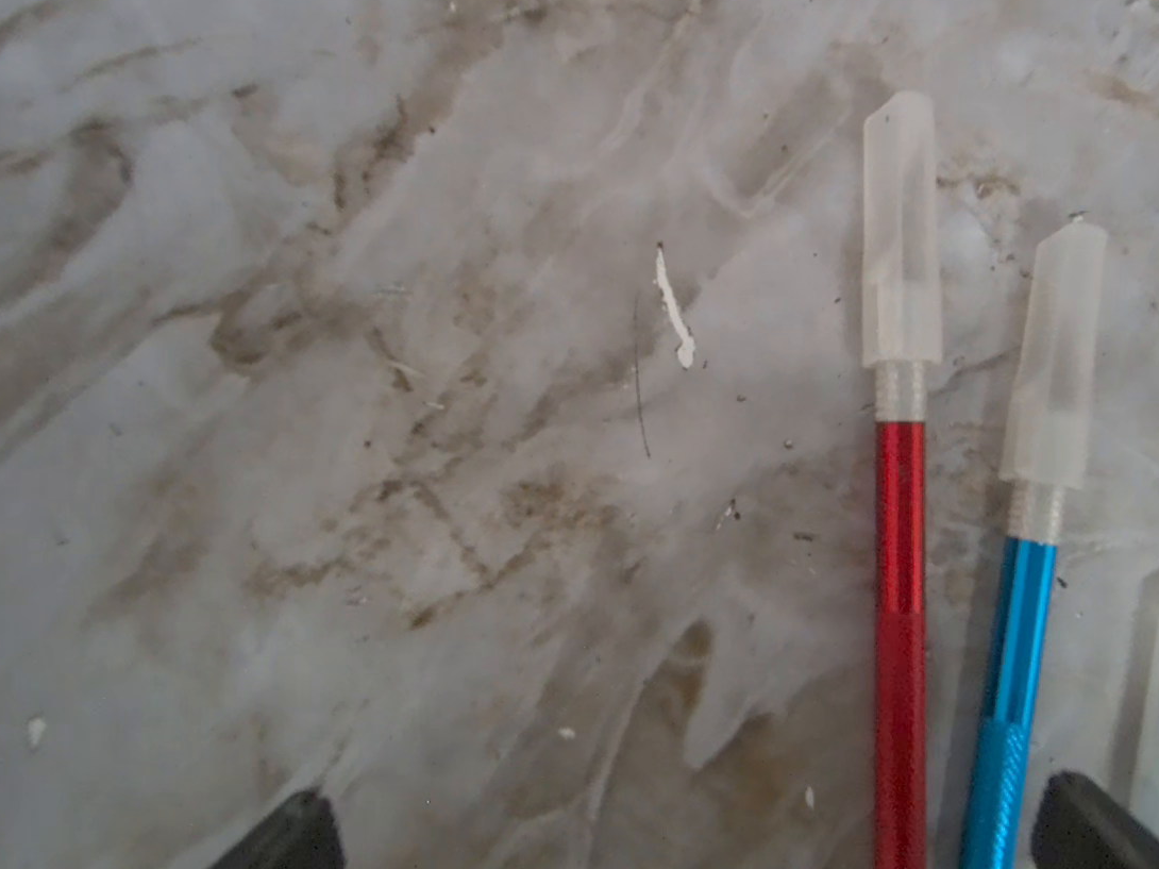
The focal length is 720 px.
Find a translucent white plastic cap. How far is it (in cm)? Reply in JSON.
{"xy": [1058, 354], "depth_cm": 11.7}
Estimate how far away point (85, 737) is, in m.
0.104
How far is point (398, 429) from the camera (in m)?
0.111
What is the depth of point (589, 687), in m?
0.112
